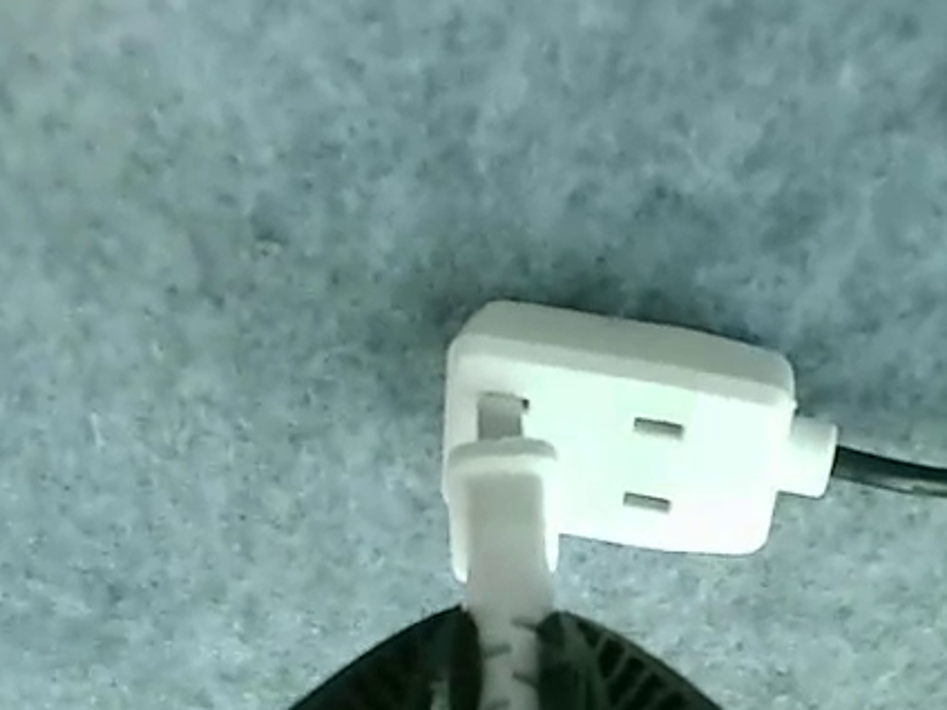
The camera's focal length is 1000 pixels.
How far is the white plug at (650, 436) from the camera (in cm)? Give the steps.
Physical size ≈ 5.9 cm
Edges: (448, 404), (831, 465)
Size in pixels = sqrt((831 - 448)^2 + (465 - 404)^2) = 388 px
Depth = focal length * physical size / size in pixels = 1000 * 5.9 / 388 = 15.2 cm
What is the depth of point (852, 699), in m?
0.189
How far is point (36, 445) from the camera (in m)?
0.180
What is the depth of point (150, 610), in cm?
19.6
